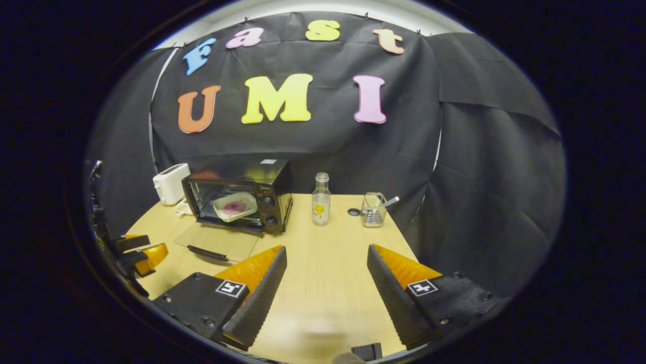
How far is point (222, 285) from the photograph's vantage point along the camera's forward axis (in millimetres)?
62

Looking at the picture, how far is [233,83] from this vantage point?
0.591 metres

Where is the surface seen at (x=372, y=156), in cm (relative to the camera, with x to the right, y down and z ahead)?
(25.3, -16.9, 78.9)

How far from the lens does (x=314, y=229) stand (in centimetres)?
50.8

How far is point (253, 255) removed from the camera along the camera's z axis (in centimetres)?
37.6

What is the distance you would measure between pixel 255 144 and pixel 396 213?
94.3 cm

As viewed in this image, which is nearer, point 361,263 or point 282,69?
point 361,263

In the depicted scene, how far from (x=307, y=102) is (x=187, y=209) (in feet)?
2.557

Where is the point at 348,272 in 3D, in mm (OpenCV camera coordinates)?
(63, 241, 341)

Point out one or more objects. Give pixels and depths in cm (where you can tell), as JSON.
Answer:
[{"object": "wire holder", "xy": [374, 209]}, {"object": "bottle", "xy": [319, 206], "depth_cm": 49.9}]

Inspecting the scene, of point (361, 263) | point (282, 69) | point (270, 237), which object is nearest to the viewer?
point (361, 263)

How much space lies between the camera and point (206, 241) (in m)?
0.386

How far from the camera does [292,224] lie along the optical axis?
20.68 inches

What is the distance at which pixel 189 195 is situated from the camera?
0.404m

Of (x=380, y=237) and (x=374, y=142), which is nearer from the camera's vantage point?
(x=380, y=237)

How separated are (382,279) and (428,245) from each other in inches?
39.67

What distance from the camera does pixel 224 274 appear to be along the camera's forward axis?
8.1 cm

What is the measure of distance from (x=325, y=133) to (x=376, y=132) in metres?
0.259
